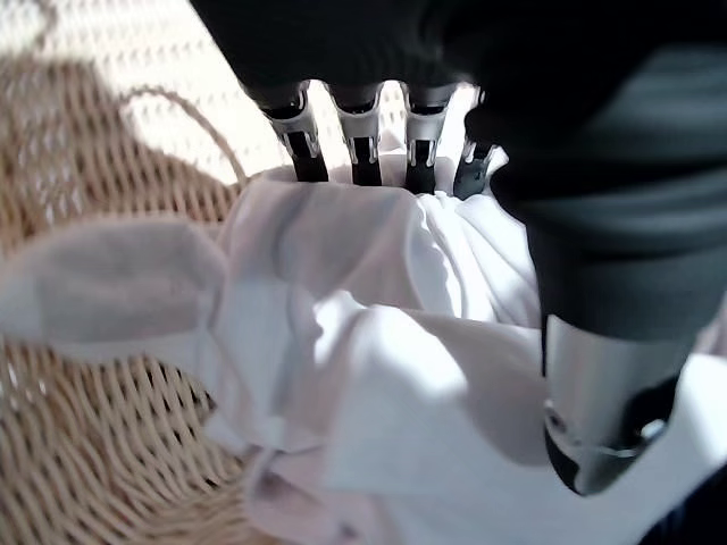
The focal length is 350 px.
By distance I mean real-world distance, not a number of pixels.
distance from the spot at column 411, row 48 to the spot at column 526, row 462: 11.3 centimetres
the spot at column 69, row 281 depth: 14.7 centimetres
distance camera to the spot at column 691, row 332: 6.3 centimetres
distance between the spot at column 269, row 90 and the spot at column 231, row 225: 6.7 centimetres
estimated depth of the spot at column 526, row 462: 10.9 centimetres
